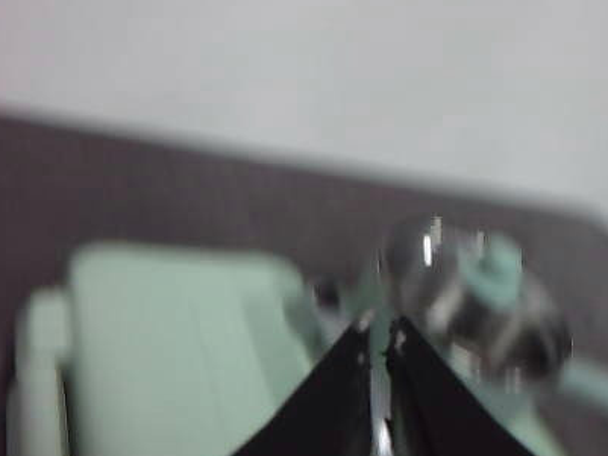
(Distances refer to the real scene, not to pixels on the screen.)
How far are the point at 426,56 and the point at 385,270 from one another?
0.45 meters

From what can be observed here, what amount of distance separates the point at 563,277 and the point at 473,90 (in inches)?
10.93

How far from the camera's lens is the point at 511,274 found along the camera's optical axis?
0.47 m

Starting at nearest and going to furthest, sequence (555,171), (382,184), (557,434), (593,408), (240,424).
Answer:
(240,424) < (557,434) < (593,408) < (382,184) < (555,171)

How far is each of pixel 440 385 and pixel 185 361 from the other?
0.34m

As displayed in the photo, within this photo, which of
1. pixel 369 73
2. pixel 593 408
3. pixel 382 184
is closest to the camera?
pixel 593 408

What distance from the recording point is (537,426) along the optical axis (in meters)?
0.55

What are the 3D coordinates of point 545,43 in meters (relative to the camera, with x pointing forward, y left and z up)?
(0.888, -0.324, 0.249)

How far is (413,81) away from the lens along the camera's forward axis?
862 mm

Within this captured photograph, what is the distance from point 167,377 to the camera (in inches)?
16.12

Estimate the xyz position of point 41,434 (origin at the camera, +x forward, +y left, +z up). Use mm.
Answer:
(373, 130, -102)

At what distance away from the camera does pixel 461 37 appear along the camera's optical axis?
839mm

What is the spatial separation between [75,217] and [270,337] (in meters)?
0.25

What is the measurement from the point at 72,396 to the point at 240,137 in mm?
490

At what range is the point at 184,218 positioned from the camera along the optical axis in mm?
681

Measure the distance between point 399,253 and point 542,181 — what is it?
0.63 metres

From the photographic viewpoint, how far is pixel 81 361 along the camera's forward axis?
403 mm

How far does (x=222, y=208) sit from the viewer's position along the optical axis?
2.360 ft

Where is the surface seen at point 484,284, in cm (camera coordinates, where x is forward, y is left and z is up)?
(47.0, -12.4, -3.9)

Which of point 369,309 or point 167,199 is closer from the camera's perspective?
point 369,309

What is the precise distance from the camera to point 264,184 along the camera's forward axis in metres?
0.79

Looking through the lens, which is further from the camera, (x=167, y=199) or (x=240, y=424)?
(x=167, y=199)

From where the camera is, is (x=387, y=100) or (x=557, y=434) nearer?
(x=557, y=434)
